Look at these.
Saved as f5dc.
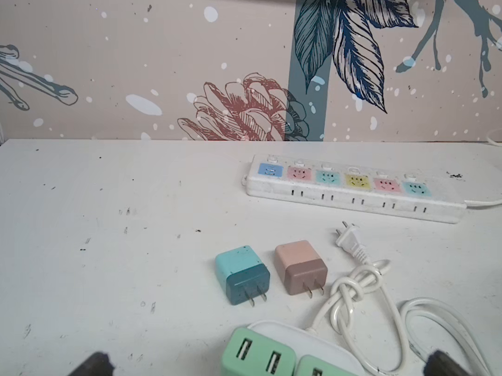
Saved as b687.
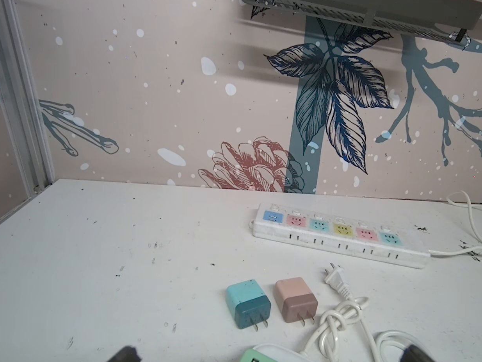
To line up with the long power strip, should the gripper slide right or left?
Right.
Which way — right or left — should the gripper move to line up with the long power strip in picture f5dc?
Right.
